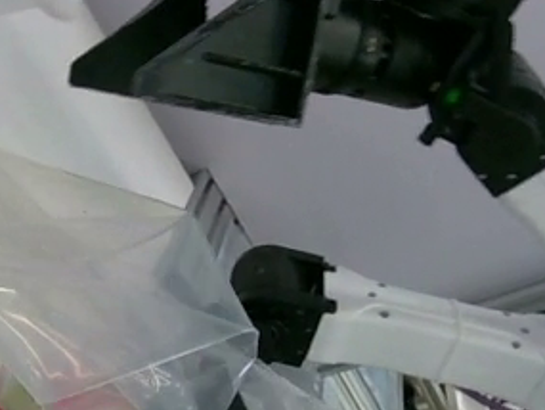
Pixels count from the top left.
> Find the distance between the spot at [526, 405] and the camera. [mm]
Relative to the camera, the spot at [526, 405] sits at a depth of 567 millimetres.
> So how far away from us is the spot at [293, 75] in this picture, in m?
In this image, the depth of the spot at [293, 75] is roughly 0.37 metres.
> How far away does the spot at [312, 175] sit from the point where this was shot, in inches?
Seen from the camera, the spot at [312, 175] lies at a depth of 35 inches.
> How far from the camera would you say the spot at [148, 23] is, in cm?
The spot at [148, 23] sits 43 centimetres from the camera.
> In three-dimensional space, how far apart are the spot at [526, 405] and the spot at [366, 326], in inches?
The Euclidean distance from the spot at [526, 405] to the spot at [366, 326] measures 5 inches.
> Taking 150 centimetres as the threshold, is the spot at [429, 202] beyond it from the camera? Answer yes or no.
No.
